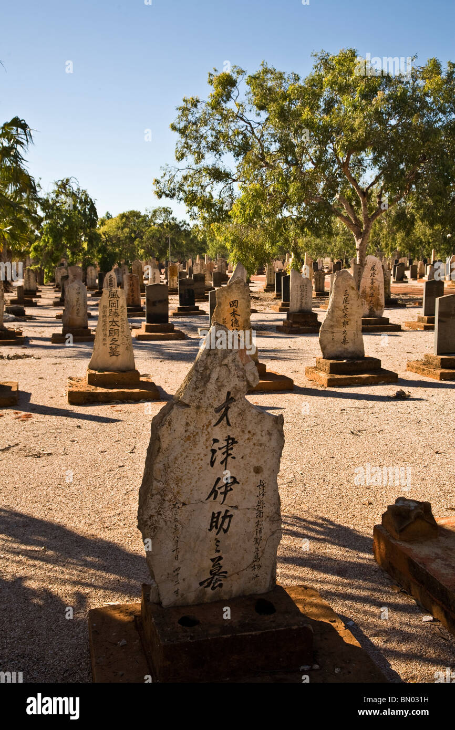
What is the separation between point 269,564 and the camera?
3.22m

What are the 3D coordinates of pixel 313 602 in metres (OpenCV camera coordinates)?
(0.50, 1.38, 3.43)

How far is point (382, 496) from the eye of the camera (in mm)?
5273

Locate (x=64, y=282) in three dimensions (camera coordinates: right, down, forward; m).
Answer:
(-7.07, -3.60, 25.66)

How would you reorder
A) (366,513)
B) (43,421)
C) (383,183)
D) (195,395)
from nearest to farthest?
1. (195,395)
2. (366,513)
3. (43,421)
4. (383,183)

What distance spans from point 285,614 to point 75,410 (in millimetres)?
5898

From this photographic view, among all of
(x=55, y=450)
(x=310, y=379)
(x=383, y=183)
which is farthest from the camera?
(x=383, y=183)

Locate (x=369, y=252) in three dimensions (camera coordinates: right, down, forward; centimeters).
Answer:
(1068, -843, 4438)

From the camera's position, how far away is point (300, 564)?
416cm

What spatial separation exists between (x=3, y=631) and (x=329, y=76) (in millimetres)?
20639

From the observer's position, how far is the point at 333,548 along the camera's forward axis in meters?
4.38

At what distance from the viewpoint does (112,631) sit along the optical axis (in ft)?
10.3

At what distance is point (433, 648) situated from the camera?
128 inches

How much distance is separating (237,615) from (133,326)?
1568 cm

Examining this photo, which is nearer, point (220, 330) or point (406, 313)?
point (220, 330)

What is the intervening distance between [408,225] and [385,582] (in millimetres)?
19363

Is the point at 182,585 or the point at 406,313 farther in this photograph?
the point at 406,313

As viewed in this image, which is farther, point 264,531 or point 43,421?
point 43,421

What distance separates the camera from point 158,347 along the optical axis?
1478cm

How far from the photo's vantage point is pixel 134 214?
5609cm

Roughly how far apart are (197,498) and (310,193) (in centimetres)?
1809

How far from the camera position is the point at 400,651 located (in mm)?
3223

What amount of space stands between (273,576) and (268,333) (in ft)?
46.4
